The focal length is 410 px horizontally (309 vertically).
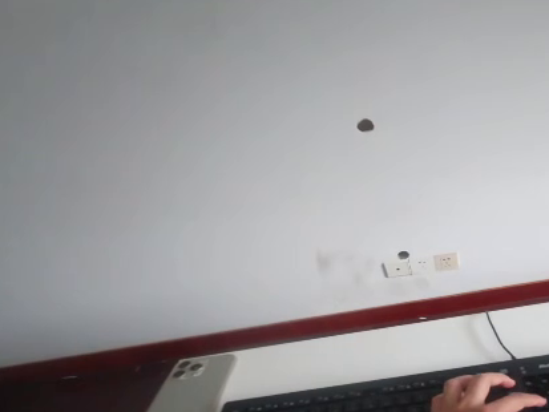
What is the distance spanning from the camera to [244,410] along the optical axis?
0.479m

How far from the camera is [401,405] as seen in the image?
0.398 metres

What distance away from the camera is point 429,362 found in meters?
0.466

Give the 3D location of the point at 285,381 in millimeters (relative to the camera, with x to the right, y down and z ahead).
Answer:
(1, 299, 541)

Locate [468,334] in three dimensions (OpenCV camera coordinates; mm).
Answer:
(241, 221, 489)

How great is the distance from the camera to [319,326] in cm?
158.0

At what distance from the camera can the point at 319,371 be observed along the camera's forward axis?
1.766ft

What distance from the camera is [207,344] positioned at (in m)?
1.799

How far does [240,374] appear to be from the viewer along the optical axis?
1.896 ft

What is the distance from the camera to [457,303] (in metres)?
1.456

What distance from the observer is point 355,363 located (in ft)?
1.729
